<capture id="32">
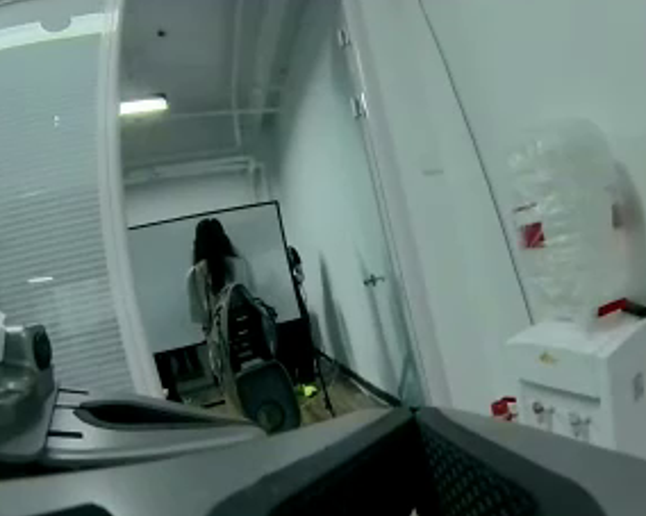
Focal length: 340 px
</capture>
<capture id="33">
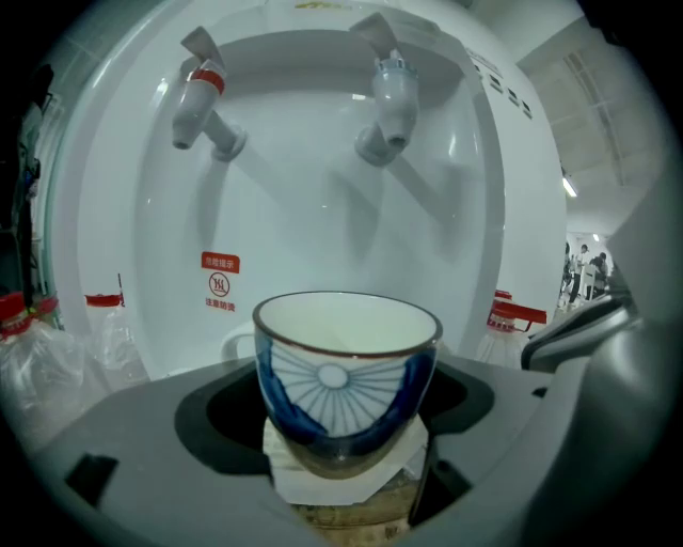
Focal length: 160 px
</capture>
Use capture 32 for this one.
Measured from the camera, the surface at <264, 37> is 10.0 ft away.
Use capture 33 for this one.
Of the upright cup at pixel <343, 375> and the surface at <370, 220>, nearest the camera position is the upright cup at pixel <343, 375>.
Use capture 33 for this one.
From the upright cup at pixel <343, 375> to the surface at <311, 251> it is 0.2 ft.
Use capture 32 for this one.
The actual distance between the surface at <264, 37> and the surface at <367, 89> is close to 8.0 ft.
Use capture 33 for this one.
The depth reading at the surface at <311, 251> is 0.3 ft.
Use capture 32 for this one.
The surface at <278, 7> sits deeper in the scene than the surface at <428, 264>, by 4.8 ft.
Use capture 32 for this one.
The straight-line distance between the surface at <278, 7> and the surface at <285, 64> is 2.3 ft.
